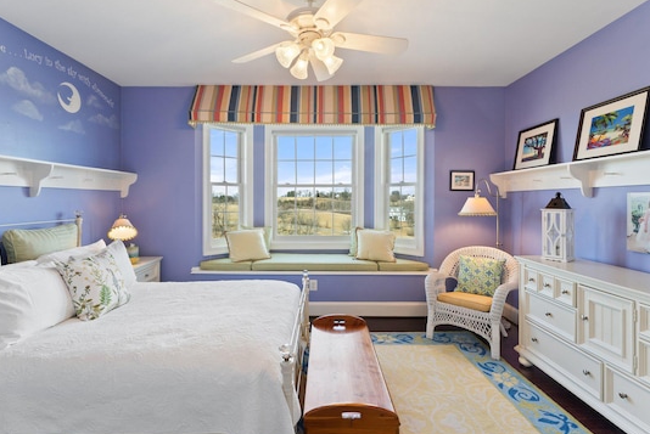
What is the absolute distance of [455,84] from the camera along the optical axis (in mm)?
4059

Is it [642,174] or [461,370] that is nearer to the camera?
[642,174]

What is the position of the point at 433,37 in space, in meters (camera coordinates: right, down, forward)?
(0.87, -1.44, 2.87)

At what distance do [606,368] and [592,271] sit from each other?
24.3 inches

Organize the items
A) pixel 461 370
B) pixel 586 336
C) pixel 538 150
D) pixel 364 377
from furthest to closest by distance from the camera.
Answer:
1. pixel 538 150
2. pixel 461 370
3. pixel 586 336
4. pixel 364 377

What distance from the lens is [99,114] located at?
369 cm

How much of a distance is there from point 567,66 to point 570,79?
0.13 metres

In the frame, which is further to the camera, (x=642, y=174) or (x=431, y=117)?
(x=431, y=117)

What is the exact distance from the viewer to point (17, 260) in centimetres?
251

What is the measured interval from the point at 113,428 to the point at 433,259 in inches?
136

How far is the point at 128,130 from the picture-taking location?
4.10m

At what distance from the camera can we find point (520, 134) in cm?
386

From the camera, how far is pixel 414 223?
4432 millimetres

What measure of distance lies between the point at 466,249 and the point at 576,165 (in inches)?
52.4

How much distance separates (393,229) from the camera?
4603 mm

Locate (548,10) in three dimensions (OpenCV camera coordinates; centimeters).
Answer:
(153, -142, 248)

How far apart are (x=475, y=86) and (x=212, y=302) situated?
362cm

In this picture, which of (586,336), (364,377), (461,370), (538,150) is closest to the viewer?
(364,377)

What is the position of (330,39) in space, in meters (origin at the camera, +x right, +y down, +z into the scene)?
(0.03, -1.00, 2.02)

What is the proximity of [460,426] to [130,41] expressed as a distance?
3.70m

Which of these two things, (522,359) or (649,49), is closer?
(649,49)

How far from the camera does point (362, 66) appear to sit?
349cm

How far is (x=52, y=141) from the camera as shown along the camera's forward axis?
10.1ft
